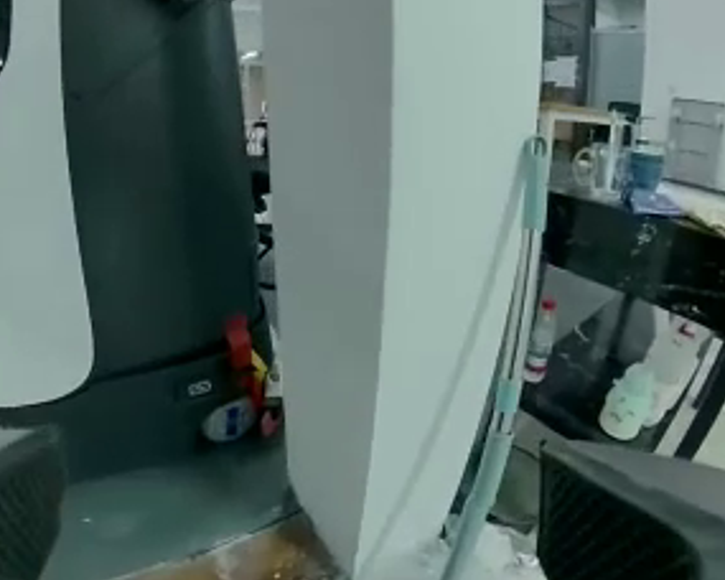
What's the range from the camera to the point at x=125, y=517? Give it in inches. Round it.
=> It's 24in away.
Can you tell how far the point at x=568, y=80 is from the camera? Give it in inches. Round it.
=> 199in, roughly.
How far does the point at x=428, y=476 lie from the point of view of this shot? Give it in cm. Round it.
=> It's roughly 54cm from the lens.
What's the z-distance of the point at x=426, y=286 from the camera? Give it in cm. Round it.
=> 35cm or so.
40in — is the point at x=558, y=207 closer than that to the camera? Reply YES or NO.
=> YES.
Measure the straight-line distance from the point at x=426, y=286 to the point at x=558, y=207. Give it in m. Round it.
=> Just about 0.54m.
